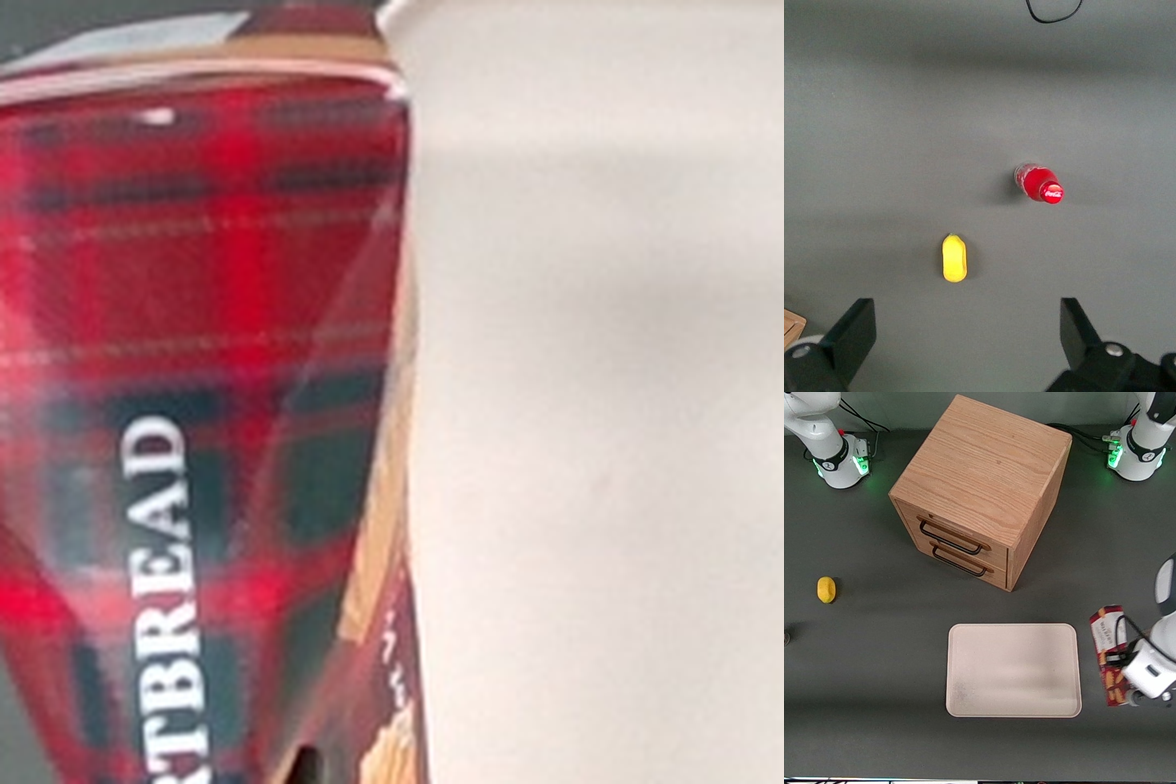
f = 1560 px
Q1. What is the distance between the camera and the box at column 146, row 382?
A1. 10.7 cm.

Q2. For this image, determine the depth of the point at column 138, row 570.
A2. 10.9 cm.

Q3. Is the point at column 222, row 238 less than 6 cm away from where the picture was taken? Reply YES or NO.
A3. NO.

Q4. how far away is the point at column 98, row 318 from the camera in this shot
A4. 10.6 cm.

